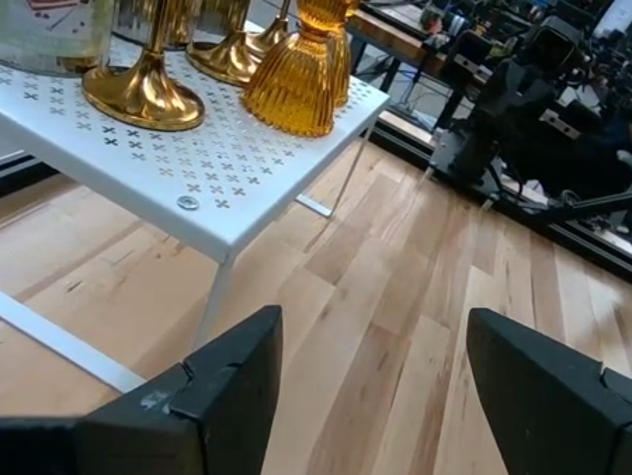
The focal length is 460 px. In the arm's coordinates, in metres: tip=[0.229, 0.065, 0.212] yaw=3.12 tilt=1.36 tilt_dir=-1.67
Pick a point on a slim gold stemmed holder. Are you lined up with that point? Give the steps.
Slim gold stemmed holder: pixel (134, 93)
Where the gripper would land if lowered straight down: below the image
Gap right in the image ≈ -0.121 m
Gap up in the image ≈ 0.177 m
Image right, in the arm's axes = (cos(yaw), sin(yaw)) = (cos(3.12), sin(3.12)) = (-1.000, 0.022)
Image up, in the arm's axes = (-sin(yaw), cos(yaw)) = (-0.022, -1.000)
Move = gap right × image right + gap up × image up = -0.121 × (-1.000, 0.022) + 0.177 × (-0.022, -1.000) = (0.117, -0.180) m
Target = tip + move = (0.229, 0.065) + (0.117, -0.180) = (0.346, -0.115) m
Distance to move = √(0.117² + (-0.180)²) = 0.215 m
Lined up (within 0.02 m)? 0.215 ≥ 0.02, so no
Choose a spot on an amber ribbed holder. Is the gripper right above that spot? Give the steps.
Amber ribbed holder: pixel (287, 97)
Where the gripper would land if lowered straight down: below the image
Gap right in the image ≈ -0.041 m
Gap up in the image ≈ 0.228 m
Image right, in the arm's axes = (cos(yaw), sin(yaw)) = (cos(3.12), sin(3.12)) = (-1.000, 0.022)
Image up, in the arm's axes = (-sin(yaw), cos(yaw)) = (-0.022, -1.000)
Move = gap right × image right + gap up × image up = -0.041 × (-1.000, 0.022) + 0.228 × (-0.022, -1.000) = (0.036, -0.229) m
Target = tip + move = (0.229, 0.065) + (0.036, -0.229) = (0.265, -0.164) m
Distance to move = √(0.036² + (-0.229)²) = 0.232 m
Lined up (within 0.02 m)? 0.232 ≥ 0.02, so no
